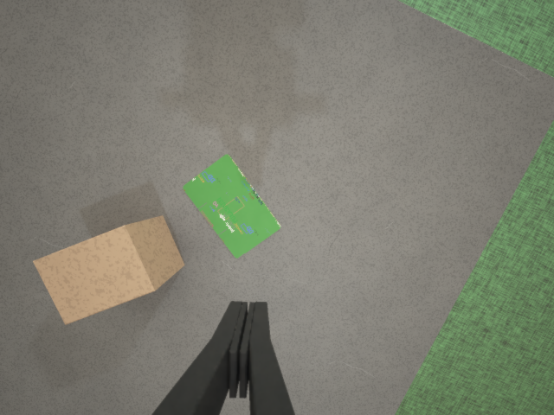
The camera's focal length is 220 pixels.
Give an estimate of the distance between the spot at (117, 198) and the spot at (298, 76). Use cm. Around 20.2cm, point to point.
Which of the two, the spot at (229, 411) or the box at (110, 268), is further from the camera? The spot at (229, 411), I'd say.
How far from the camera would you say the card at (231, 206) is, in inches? 8.2in, roughly.
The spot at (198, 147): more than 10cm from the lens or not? yes
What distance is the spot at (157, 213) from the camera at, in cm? I'd estimate 20.9cm.
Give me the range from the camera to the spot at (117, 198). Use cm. Close to 20.8cm.
